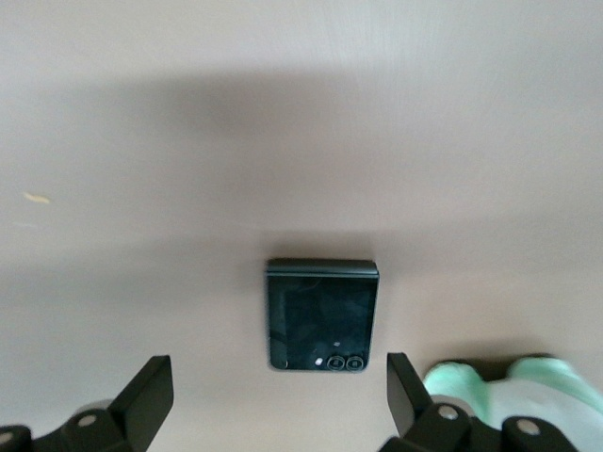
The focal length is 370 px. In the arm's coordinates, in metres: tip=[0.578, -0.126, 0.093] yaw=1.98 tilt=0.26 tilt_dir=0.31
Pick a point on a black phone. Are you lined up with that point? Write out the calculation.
Black phone: at (321, 298)
Spot straight below the gripper: (288, 280)
Gap right in the image ≈ 0.021 m
Gap up in the image ≈ -0.014 m
Image right, in the arm's axes = (cos(yaw), sin(yaw)) = (cos(1.98), sin(1.98)) = (-0.398, 0.917)
Image up, in the arm's axes = (-sin(yaw), cos(yaw)) = (-0.917, -0.398)
Move = gap right * image right + gap up * image up = 0.021 * (-0.398, 0.917) + (-0.014) * (-0.917, -0.398) = (0.004, 0.025) m
New position = tip + move = (0.578, -0.126) + (0.004, 0.025) = (0.582, -0.101) m
Length of the move = sqrt(0.004^2 + 0.025^2) = 0.025 m
Lined up (within 0.02 m)? 0.025 >= 0.02, so no
